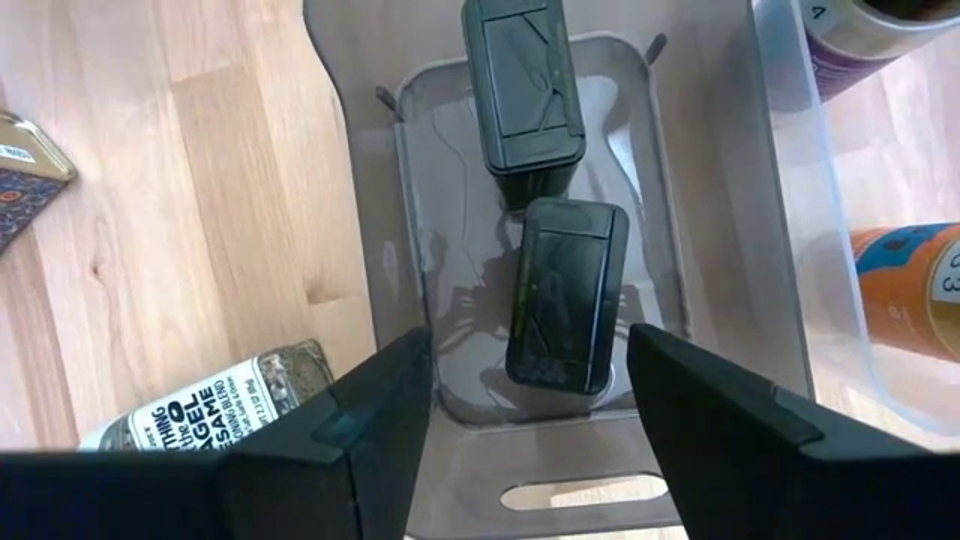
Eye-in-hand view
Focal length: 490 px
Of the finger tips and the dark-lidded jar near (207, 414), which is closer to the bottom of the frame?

The dark-lidded jar near (207, 414) is nearer the bottom of the frame than the finger tips.

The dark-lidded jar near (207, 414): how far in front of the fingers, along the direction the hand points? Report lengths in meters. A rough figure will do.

About 0.07 meters along the axis.

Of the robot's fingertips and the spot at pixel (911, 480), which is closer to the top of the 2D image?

The robot's fingertips are closer to the top edge than the spot at pixel (911, 480).

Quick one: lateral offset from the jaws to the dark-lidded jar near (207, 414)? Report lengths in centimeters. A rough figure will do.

Something like 12 centimeters left.

